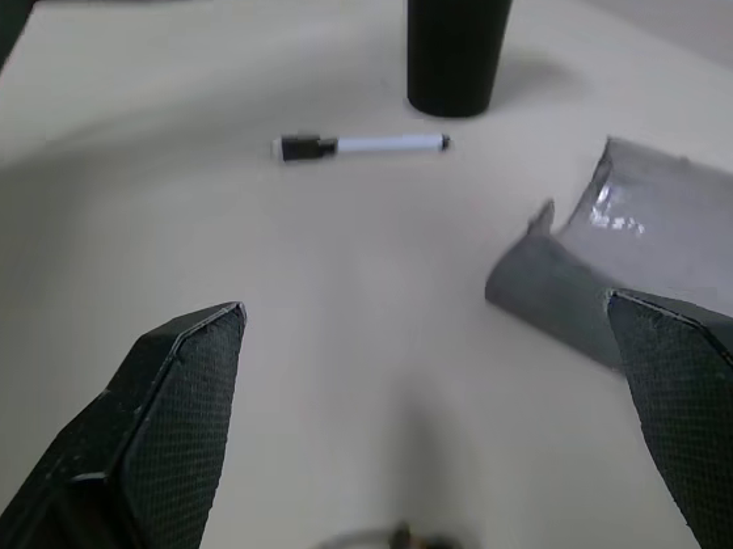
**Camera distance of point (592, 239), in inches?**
10.0 inches.

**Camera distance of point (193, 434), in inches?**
2.8 inches.

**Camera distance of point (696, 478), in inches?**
2.8 inches.

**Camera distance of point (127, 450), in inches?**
2.2 inches.

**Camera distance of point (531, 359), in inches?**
7.8 inches.

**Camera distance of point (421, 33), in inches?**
12.8 inches.

